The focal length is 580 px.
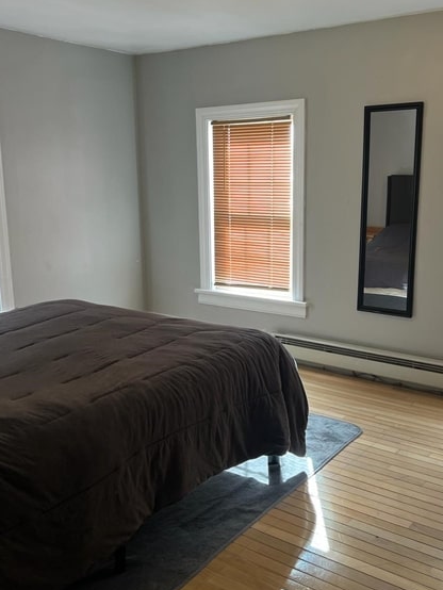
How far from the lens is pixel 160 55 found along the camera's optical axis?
16.8 feet

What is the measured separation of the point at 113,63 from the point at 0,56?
43.9 inches

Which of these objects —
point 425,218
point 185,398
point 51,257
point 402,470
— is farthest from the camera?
point 51,257

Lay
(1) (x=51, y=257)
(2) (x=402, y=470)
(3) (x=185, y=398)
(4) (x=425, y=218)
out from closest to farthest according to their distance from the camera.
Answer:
(3) (x=185, y=398)
(2) (x=402, y=470)
(4) (x=425, y=218)
(1) (x=51, y=257)

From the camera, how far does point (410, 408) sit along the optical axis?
3851 mm

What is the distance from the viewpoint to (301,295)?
15.3 ft

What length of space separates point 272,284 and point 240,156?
1.10m

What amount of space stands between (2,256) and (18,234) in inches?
8.6

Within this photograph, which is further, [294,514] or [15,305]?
[15,305]

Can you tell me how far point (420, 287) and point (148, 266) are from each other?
2.62 metres

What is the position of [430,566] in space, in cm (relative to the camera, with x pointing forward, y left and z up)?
(232, -84, -108)

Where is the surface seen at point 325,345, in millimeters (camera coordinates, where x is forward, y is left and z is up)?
(4486, -802, -389)

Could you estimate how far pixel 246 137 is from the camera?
476 cm

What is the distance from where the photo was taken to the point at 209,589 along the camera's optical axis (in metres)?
2.22

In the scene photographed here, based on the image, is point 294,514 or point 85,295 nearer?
point 294,514

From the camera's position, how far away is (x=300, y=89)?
4368 mm

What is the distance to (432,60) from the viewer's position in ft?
12.4

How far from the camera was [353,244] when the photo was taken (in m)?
4.32

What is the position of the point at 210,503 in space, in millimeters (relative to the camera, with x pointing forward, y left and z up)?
(2791, 52, -986)

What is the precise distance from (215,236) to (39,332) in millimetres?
2368

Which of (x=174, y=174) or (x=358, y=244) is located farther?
(x=174, y=174)

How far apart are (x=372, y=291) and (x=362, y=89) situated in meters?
1.44

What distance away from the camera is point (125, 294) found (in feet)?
17.9
